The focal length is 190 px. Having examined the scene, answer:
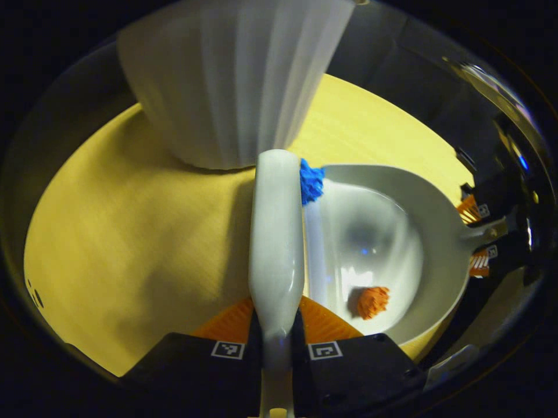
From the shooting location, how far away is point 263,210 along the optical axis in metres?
0.117

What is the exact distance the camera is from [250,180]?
0.655 ft

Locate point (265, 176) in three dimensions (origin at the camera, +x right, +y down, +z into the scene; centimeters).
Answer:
(-0.9, -2.5, 12.7)

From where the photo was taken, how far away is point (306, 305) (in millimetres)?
112

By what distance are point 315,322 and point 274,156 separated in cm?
13.2

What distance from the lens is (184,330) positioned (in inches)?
5.20

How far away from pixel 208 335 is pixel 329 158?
245mm

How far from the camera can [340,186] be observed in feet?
0.683

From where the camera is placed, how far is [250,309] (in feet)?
0.346

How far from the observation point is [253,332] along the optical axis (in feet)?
0.262

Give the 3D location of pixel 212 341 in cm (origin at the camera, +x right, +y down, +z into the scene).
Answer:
(-3.1, 7.1, 6.3)

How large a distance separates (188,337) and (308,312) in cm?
7.6

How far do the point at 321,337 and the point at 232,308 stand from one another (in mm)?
62

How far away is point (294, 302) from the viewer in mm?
97

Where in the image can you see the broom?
(276, 232)
